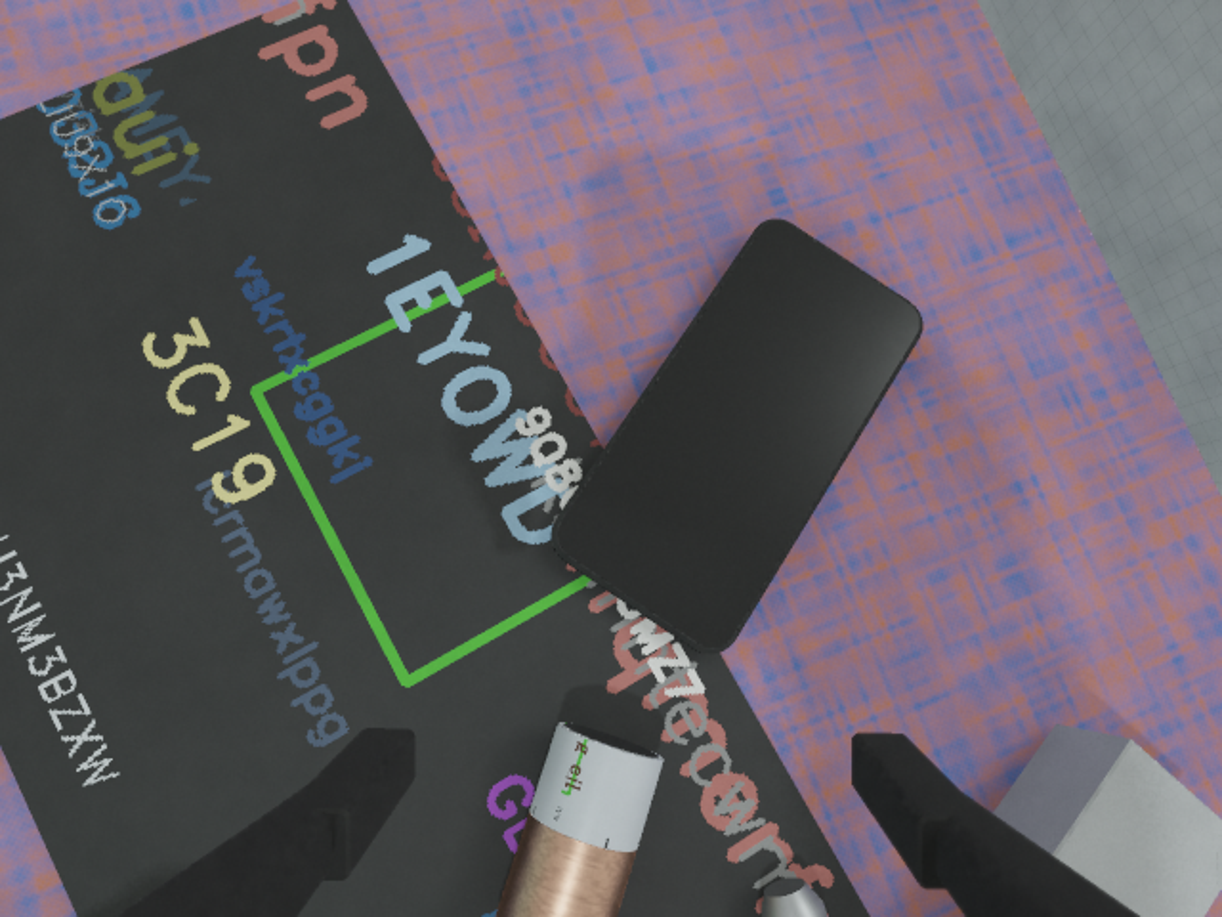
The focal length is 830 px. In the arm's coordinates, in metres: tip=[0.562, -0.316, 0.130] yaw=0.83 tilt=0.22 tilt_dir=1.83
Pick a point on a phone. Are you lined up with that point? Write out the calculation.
Phone: at (737, 436)
Where the gripper would land: (585, 694)
Error right in the picture ≈ 0.050 m
Error up in the picture ≈ 0.083 m
Picture right, in the arm's axes = (cos(yaw), sin(yaw)) = (cos(0.83), sin(0.83)) = (0.675, 0.738)
Picture up, in the arm's axes = (-sin(yaw), cos(yaw)) = (-0.738, 0.675)
Move = error right × picture right + error up × picture up = 0.050 × (0.675, 0.738) + 0.083 × (-0.738, 0.675) = (-0.028, 0.093) m
Goal = tip + move = (0.562, -0.316) + (-0.028, 0.093) = (0.534, -0.223) m
Distance to move = √((-0.028)² + 0.093²) = 0.097 m
Lined up (within 0.02 m)? 0.097 ≥ 0.02, so no
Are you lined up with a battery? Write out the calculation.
Battery: at (581, 826)
Where the gripper would land: (585, 694)
Error right in the picture ≈ -0.003 m
Error up in the picture ≈ -0.032 m
Picture right, in the arm's axes = (cos(yaw), sin(yaw)) = (cos(0.83), sin(0.83)) = (0.675, 0.738)
Picture up, in the arm's axes = (-sin(yaw), cos(yaw)) = (-0.738, 0.675)
Move = error right × picture right + error up × picture up = -0.003 × (0.675, 0.738) + (-0.032) × (-0.738, 0.675) = (0.022, -0.024) m
Goal = tip + move = (0.562, -0.316) + (0.022, -0.024) = (0.584, -0.340) m
Distance to move = √(0.022² + (-0.024)²) = 0.033 m
Lined up (within 0.02 m)? 0.033 ≥ 0.02, so no
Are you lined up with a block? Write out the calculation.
Block: at (1119, 822)
Where the gripper would land: (585, 694)
Error right in the picture ≈ 0.151 m
Error up in the picture ≈ -0.034 m
Picture right, in the arm's axes = (cos(yaw), sin(yaw)) = (cos(0.83), sin(0.83)) = (0.675, 0.738)
Picture up, in the arm's axes = (-sin(yaw), cos(yaw)) = (-0.738, 0.675)
Move = error right × picture right + error up × picture up = 0.151 × (0.675, 0.738) + (-0.034) × (-0.738, 0.675) = (0.127, 0.088) m
Goal = tip + move = (0.562, -0.316) + (0.127, 0.088) = (0.689, -0.228) m
Distance to move = √(0.127² + 0.088²) = 0.155 m
Lined up (within 0.02 m)? 0.155 ≥ 0.02, so no
